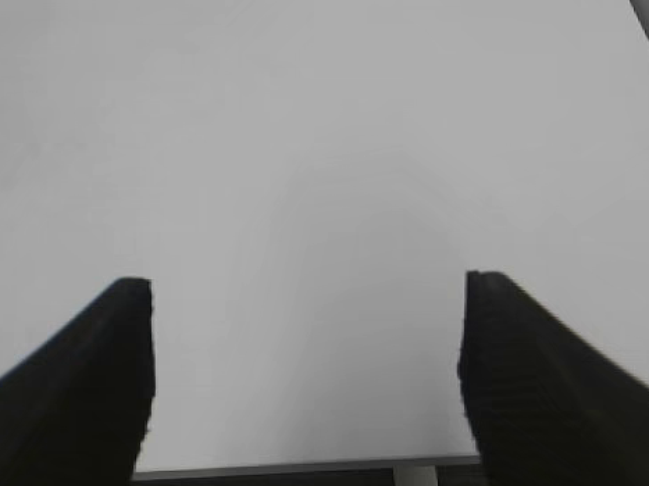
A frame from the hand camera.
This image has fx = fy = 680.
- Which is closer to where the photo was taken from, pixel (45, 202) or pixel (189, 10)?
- pixel (45, 202)
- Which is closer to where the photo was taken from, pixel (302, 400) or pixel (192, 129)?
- pixel (302, 400)
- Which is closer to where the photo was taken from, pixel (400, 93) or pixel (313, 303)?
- pixel (313, 303)
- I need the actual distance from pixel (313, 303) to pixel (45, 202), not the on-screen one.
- about 6.8 in
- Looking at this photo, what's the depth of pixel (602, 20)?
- about 18.6 in
